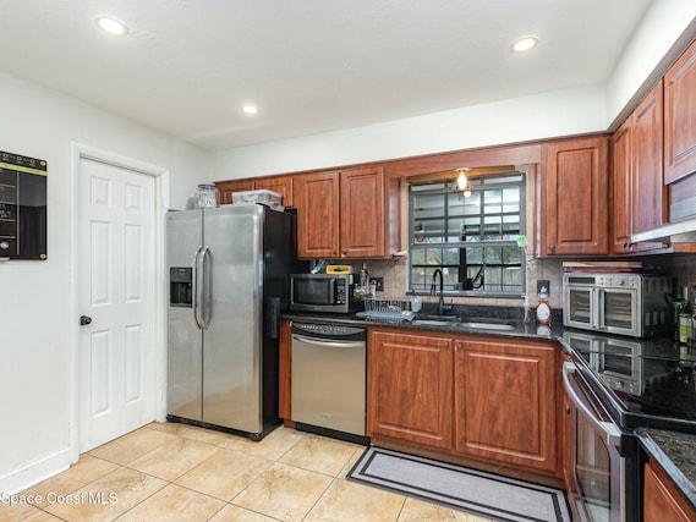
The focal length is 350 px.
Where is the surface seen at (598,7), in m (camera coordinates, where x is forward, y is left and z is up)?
(1.64, -1.14, 1.16)

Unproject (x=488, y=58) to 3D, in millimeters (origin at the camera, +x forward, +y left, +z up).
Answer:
(2035, -799, 1156)

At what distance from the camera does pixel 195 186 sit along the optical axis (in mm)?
3460

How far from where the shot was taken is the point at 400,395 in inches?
99.8

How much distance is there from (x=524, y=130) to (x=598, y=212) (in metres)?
0.74

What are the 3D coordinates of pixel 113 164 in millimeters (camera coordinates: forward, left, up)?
(2757, 1846, 759)

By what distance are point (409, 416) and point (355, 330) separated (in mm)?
702

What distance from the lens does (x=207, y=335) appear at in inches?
115

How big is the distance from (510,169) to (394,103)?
1115mm

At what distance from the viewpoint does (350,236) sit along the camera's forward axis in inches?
121

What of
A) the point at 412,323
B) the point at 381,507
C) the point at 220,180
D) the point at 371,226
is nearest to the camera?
the point at 381,507

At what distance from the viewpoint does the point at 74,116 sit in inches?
97.0

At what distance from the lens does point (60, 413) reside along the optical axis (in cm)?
236

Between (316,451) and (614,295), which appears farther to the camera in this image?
(316,451)

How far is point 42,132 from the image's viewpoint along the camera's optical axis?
229 cm

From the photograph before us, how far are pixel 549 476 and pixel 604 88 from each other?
2461 millimetres

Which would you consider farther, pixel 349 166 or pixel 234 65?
pixel 349 166

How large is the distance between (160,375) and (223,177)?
1.95 m

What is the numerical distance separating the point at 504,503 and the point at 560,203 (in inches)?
75.0

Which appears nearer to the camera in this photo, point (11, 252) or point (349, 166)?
point (11, 252)

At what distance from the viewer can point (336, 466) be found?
94.8 inches

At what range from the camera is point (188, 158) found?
339 cm

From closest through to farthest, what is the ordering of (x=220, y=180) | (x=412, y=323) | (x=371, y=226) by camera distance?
(x=412, y=323)
(x=371, y=226)
(x=220, y=180)
